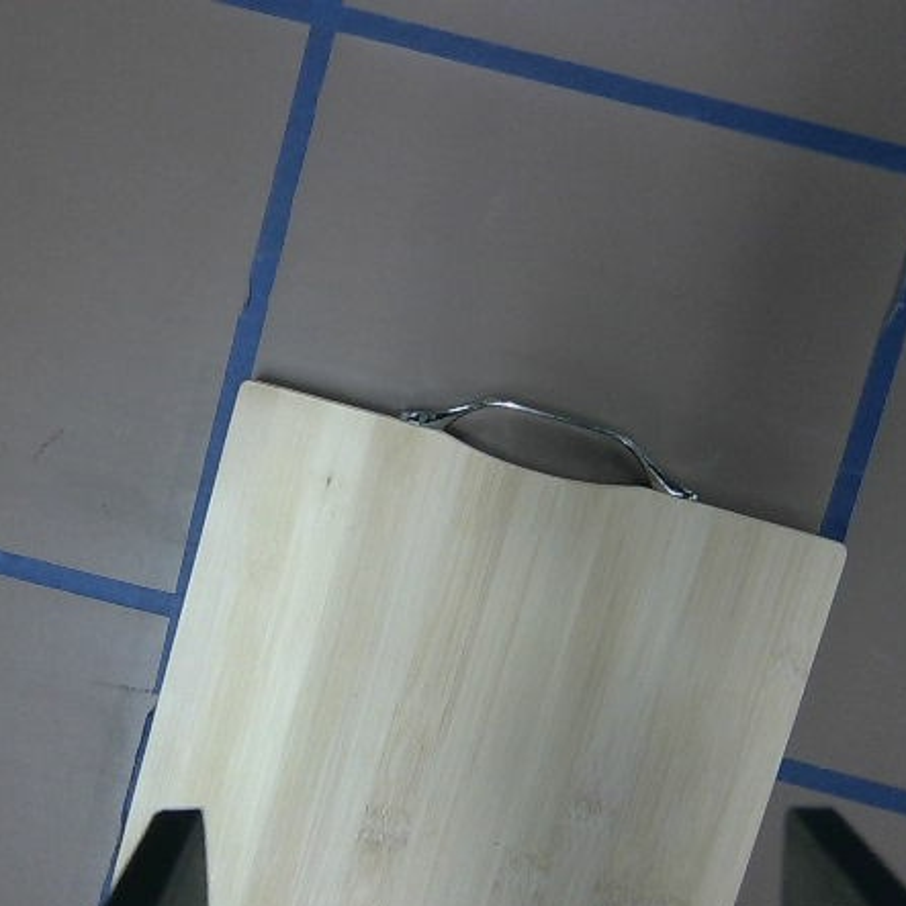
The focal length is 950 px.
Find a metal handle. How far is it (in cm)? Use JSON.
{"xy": [422, 418], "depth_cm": 37.1}
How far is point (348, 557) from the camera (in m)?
0.367
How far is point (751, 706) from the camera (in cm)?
36.3
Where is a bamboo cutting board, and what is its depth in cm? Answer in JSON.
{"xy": [477, 706], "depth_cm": 36.8}
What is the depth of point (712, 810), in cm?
36.7
